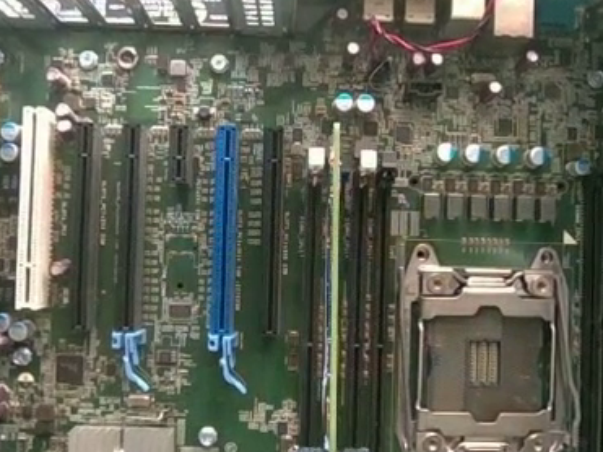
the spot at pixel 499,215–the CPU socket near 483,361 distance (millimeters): 66
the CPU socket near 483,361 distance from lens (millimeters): 285
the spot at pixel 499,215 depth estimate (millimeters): 285
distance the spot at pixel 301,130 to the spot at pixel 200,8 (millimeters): 67
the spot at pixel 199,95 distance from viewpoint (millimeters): 289
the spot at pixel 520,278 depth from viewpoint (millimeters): 287
